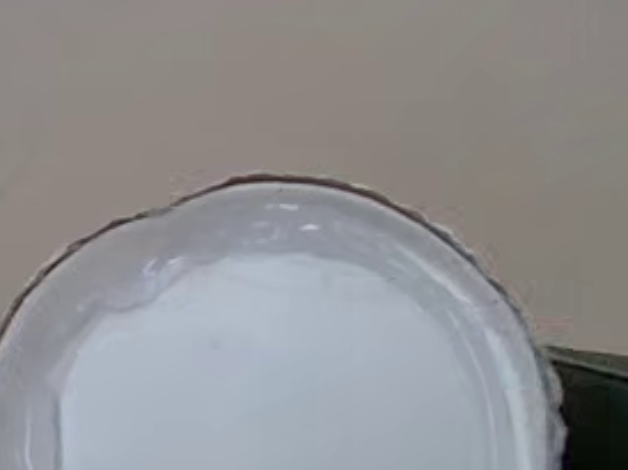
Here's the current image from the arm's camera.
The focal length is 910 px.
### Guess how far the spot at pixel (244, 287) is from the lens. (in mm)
88 millimeters

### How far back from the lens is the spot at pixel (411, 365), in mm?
83 millimeters

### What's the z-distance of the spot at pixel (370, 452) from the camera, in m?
0.08 meters

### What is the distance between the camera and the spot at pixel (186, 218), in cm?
9 centimeters

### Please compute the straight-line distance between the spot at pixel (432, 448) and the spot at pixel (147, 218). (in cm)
3 centimeters

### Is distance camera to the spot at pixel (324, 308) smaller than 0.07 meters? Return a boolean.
false

